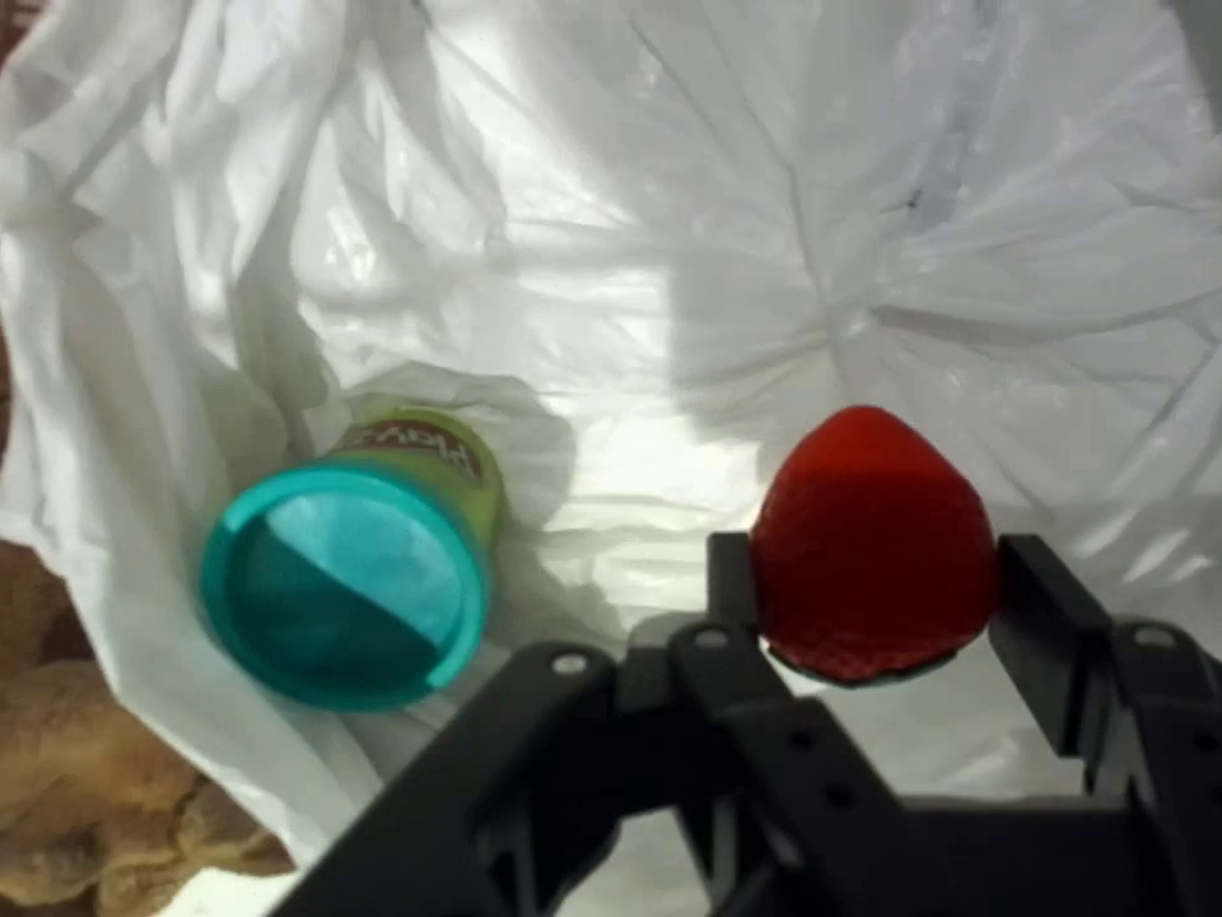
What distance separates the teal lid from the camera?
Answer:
17.2 cm.
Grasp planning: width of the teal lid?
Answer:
4.9 cm.
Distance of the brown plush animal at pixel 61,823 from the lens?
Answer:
14.4 cm.
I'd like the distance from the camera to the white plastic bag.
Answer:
19.0 cm.
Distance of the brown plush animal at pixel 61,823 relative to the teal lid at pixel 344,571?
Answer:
5.6 cm.
